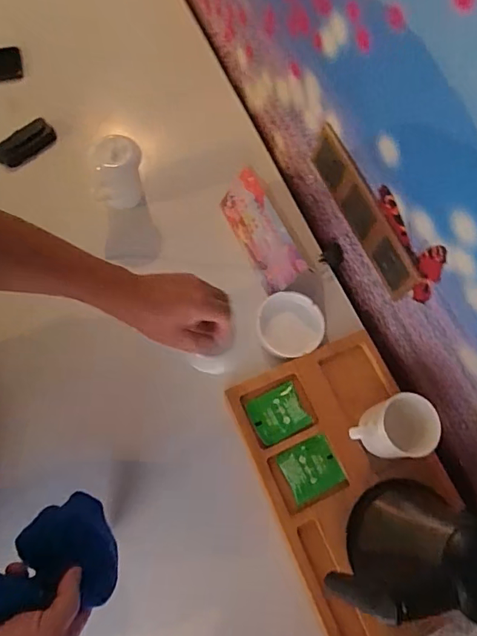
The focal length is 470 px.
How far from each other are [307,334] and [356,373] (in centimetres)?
9.1

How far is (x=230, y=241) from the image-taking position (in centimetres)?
80.0

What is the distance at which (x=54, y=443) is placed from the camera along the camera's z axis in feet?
2.190

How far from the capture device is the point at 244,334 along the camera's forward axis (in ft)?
2.331

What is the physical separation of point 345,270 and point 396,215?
0.640 feet

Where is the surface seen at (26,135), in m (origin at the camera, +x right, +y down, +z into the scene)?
(-0.388, -0.334, 0.828)

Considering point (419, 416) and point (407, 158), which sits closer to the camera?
point (407, 158)

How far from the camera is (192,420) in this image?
686 millimetres

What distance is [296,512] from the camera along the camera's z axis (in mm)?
624

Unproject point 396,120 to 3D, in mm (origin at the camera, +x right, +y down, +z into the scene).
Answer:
(179, -225, 515)

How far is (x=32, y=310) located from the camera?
0.698 meters

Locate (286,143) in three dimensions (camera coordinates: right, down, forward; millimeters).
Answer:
(86, -310, 809)

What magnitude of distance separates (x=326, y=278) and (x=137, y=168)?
35.2 cm

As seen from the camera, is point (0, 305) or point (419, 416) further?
point (0, 305)

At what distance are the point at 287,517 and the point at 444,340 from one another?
0.977 feet

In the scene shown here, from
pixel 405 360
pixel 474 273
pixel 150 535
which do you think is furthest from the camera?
pixel 405 360

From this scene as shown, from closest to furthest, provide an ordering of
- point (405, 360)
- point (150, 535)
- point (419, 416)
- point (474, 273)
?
point (474, 273) < point (419, 416) < point (150, 535) < point (405, 360)

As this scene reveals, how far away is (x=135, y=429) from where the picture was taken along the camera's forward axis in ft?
2.253

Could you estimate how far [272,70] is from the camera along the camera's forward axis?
757 mm

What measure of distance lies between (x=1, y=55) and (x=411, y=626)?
3.831 ft

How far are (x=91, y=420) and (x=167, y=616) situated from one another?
0.856 feet

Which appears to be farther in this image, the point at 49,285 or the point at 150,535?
the point at 150,535

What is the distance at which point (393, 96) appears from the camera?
0.505m
